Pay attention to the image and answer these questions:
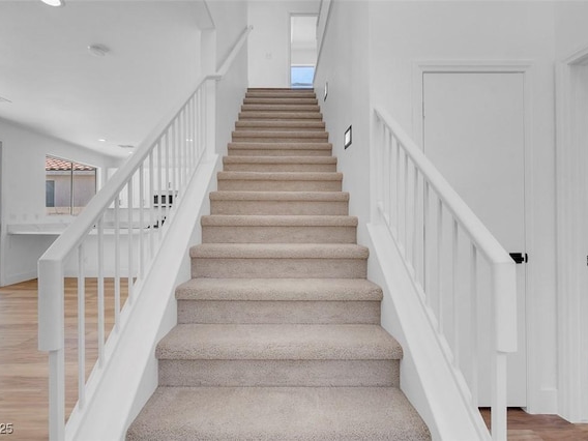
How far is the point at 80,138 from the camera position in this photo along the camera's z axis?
268 inches

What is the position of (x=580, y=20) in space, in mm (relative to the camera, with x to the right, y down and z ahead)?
(1593, -1116, 2044)

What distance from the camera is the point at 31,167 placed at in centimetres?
613

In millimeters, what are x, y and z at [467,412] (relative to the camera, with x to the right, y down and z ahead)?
(580, 643, 1220)

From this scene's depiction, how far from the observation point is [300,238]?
7.83 feet

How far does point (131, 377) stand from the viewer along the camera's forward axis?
4.33 feet

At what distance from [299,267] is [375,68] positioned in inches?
49.6

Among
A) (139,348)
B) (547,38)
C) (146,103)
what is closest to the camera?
(139,348)

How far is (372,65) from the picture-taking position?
2144mm

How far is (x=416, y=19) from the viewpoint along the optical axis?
2160mm

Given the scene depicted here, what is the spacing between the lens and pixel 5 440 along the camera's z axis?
5.57 ft

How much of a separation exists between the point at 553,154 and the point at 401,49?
111cm

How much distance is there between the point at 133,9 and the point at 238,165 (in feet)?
4.84

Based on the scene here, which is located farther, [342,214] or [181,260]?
[342,214]

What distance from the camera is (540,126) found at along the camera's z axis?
2.20m

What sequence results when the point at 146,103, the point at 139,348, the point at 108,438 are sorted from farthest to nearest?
the point at 146,103, the point at 139,348, the point at 108,438

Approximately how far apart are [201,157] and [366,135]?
128 cm

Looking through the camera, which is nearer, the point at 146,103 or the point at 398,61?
the point at 398,61

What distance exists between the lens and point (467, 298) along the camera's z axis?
2.15 metres

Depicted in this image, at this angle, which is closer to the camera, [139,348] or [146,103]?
[139,348]

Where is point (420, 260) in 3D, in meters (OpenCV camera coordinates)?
(0.74, 0.23, 2.12)

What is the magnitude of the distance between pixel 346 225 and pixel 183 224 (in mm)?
1033

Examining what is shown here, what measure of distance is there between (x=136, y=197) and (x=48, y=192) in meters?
1.78
